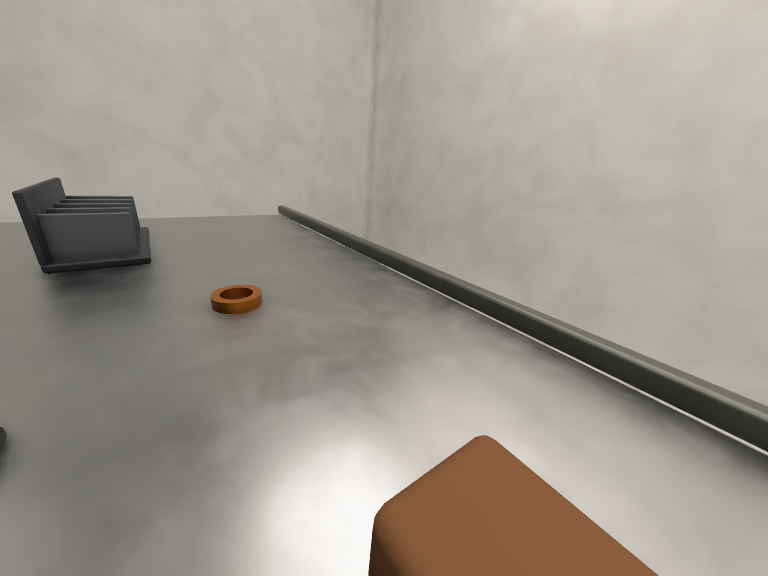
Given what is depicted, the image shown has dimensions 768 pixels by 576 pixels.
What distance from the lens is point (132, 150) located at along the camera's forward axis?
7.769 ft

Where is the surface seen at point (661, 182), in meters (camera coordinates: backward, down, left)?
(-1.598, -0.567, -1.492)

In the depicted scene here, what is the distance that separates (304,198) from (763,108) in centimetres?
325.6

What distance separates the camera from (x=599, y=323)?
1948 millimetres

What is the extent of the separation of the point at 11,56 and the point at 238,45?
1.43m

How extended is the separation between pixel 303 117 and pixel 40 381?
133.57 inches

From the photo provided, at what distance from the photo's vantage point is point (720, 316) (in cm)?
150.7

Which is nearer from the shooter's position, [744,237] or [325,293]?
[325,293]

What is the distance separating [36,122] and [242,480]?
127.12 inches

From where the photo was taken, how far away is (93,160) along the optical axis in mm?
2261

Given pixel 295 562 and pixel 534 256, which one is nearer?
pixel 295 562

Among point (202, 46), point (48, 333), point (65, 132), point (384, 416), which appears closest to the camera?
point (384, 416)

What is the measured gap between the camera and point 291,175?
3151 mm

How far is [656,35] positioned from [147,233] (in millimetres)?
2389

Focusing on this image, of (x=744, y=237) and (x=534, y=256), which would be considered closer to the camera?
(x=744, y=237)

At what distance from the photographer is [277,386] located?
0.22 m

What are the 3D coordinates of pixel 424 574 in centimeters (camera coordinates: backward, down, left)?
(-8.9, 8.6, -1.2)

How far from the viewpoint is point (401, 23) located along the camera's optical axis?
2.87 metres

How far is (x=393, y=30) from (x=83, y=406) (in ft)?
12.63

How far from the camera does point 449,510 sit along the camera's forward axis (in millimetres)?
106

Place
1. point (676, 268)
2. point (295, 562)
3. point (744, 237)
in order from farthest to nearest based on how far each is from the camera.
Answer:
point (676, 268), point (744, 237), point (295, 562)

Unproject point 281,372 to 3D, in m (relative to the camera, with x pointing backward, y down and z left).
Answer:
(-0.235, 0.067, 0.081)

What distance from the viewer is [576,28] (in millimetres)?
1780
